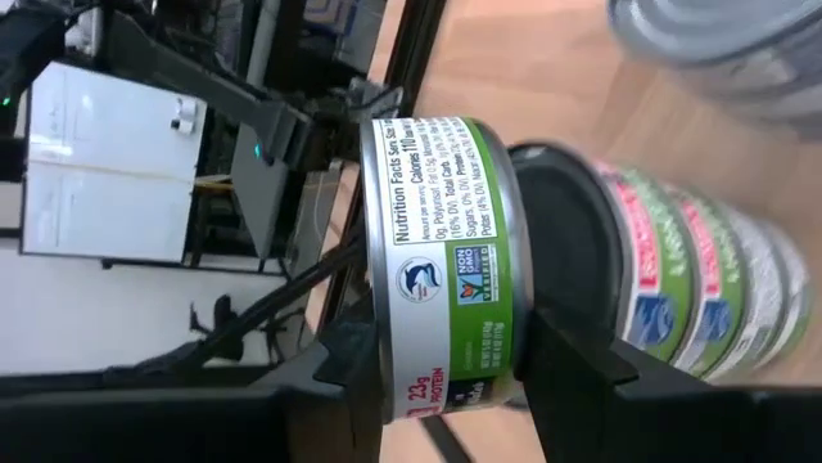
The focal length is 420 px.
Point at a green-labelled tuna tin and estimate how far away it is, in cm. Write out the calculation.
Location: (721, 302)
Edges: (704, 201), (709, 368)
Size in the image = √((709 - 704)² + (368 - 201)²) = 167 px
Real size ≈ 5.5 cm
Depth = focal length × real size / size in the image = 420 × 5.5 / 167 = 13.8 cm
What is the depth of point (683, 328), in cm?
11.9
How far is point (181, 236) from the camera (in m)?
2.795
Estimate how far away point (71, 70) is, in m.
2.233
